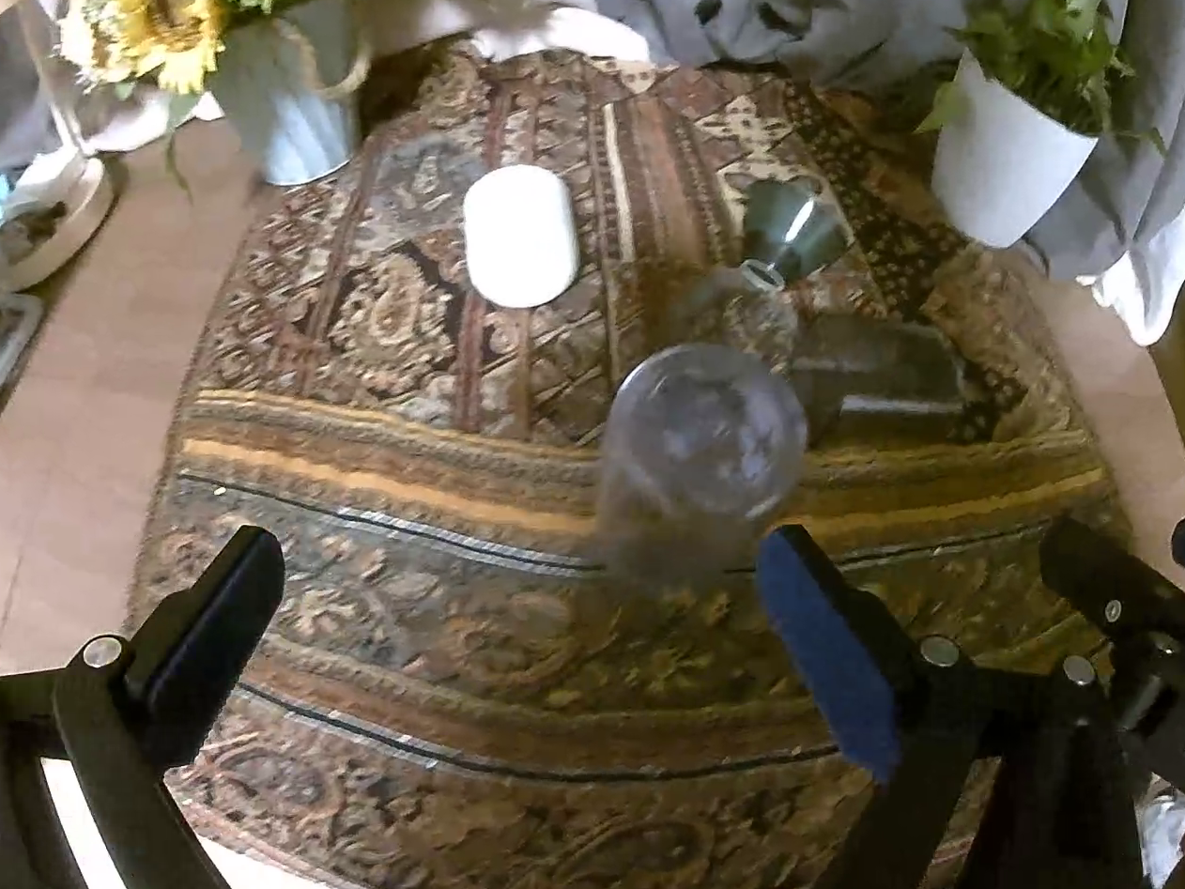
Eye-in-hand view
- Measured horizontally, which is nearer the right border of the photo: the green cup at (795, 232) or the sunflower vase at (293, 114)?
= the green cup
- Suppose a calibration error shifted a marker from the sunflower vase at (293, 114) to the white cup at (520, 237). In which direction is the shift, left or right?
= right
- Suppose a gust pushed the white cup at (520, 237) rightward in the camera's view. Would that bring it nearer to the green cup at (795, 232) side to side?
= yes
